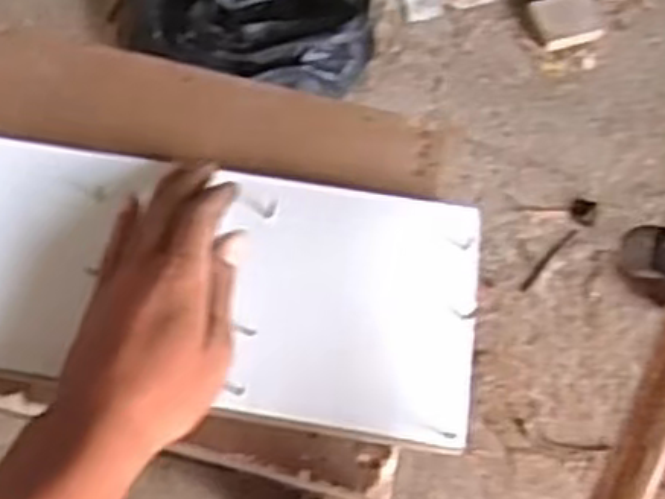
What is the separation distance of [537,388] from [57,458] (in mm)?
457

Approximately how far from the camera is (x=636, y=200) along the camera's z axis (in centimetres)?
87.8

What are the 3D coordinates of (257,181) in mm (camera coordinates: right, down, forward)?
(-41, -37, 562)

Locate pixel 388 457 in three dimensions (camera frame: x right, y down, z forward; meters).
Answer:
(0.027, 0.105, 0.544)

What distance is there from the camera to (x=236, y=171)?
1.853 ft

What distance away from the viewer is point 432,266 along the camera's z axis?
56.1cm

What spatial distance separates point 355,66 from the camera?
0.829 meters

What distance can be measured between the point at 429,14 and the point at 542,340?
11.78 inches

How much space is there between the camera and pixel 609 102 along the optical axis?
90.5 centimetres

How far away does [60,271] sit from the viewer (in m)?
0.536

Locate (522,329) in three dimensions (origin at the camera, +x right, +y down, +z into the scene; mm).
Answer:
(140, 59, 815)

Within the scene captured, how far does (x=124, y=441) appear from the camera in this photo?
0.448m

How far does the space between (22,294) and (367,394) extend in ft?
0.607

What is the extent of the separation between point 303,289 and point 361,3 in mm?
397

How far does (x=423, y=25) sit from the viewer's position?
0.913 metres

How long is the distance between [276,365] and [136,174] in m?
0.130

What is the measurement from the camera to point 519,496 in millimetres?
761

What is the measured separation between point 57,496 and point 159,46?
1.553 feet
